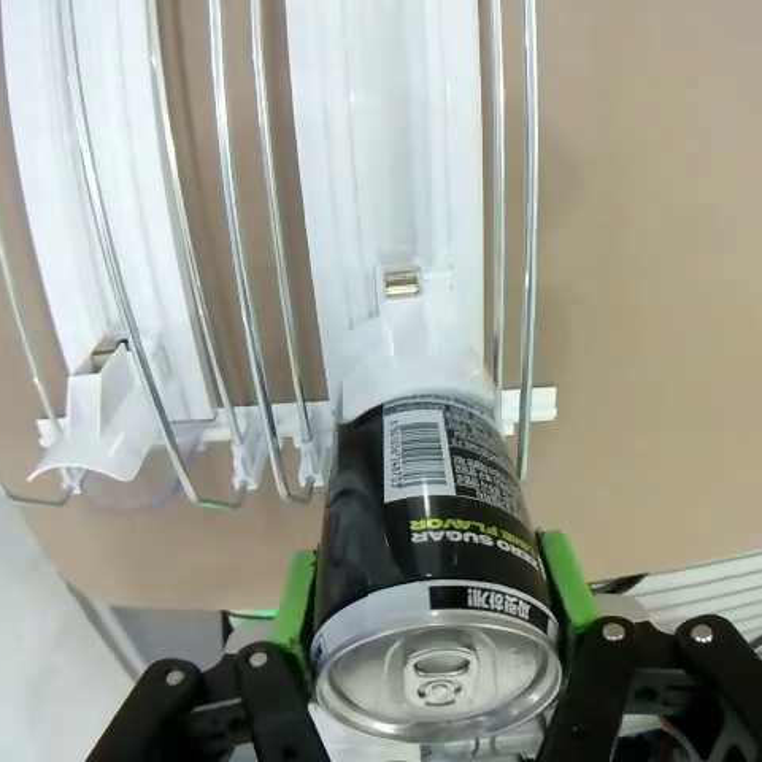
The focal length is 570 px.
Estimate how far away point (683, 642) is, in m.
0.096
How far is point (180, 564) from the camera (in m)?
0.299
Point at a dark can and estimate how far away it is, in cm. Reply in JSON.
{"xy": [432, 646], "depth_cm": 10.5}
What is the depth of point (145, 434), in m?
0.201
